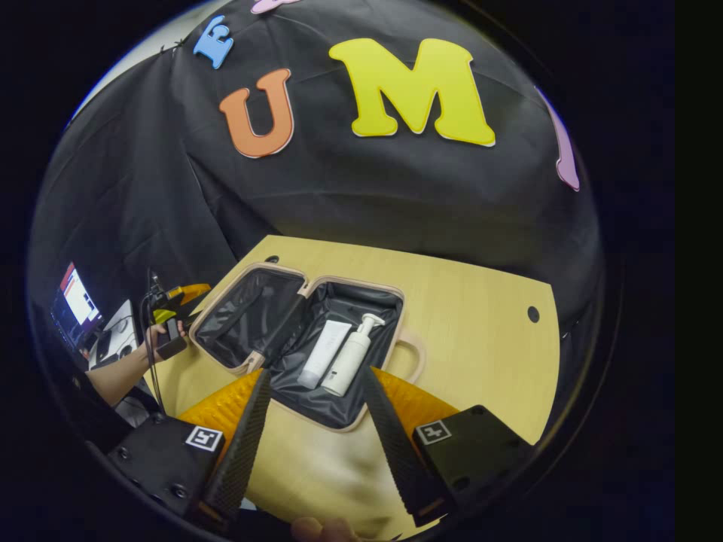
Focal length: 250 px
Input: What distance separates the wooden table at (479, 324) from the camera?
(A) 20.5 inches
(B) 133.6 inches
(C) 71.5 inches
(D) 38.3 inches
Output: A
Input: Guess how far the surface at (221, 439) is from the lens.
(A) 2.1 inches
(B) 4.0 inches
Output: A
Input: Camera distance of the white pump bottle at (351, 357)?
(A) 34.6 inches
(B) 8.5 inches
(C) 17.2 inches
(D) 69.5 inches
Output: C
Input: Let me know the depth of the surface at (140, 353).
(A) 35.7 inches
(B) 60.7 inches
(C) 12.4 inches
(D) 21.0 inches
Output: C
Input: distance from the wooden table at (479, 324) to the white pump bottle at (351, 357)?
(A) 22.9 inches
(B) 12.3 inches
Output: B
Input: Out of the surface at (457, 365) and the surface at (336, 263), which one is the farther away?
(A) the surface at (336, 263)
(B) the surface at (457, 365)
Output: A
Input: ok so the surface at (477, 313) and the surface at (437, 418), which one is further away from the camera in this shot
(A) the surface at (437, 418)
(B) the surface at (477, 313)
Output: B
